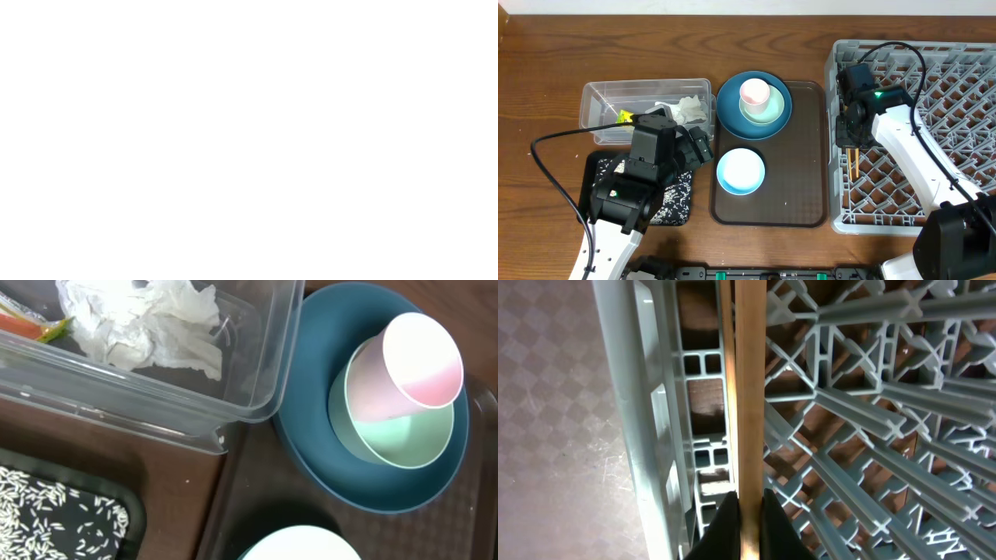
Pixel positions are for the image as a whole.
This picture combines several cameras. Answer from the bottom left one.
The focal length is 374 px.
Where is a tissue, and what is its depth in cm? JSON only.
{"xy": [146, 319], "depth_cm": 26.9}
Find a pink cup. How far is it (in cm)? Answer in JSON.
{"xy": [421, 359], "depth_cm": 29.8}
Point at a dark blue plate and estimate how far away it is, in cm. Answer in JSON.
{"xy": [318, 392], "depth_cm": 34.2}
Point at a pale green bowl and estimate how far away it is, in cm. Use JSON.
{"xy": [405, 434], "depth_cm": 35.2}
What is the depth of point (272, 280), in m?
0.267
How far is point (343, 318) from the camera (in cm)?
34.3
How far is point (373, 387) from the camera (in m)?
0.291
